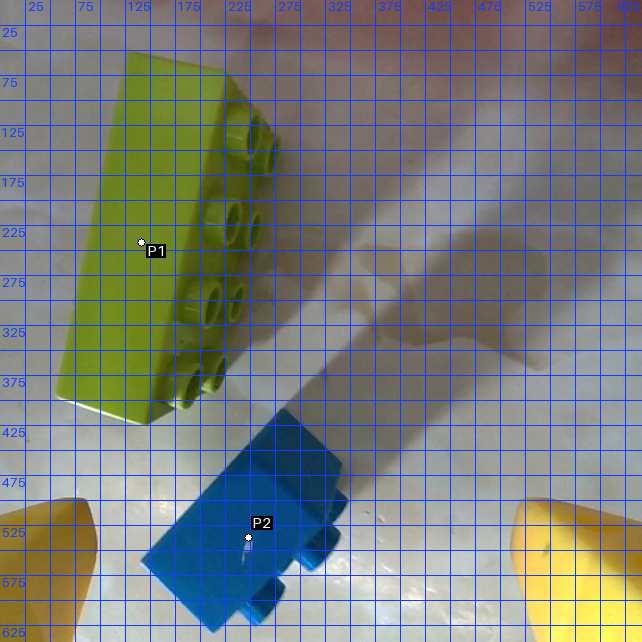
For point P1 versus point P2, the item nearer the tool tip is point P2.
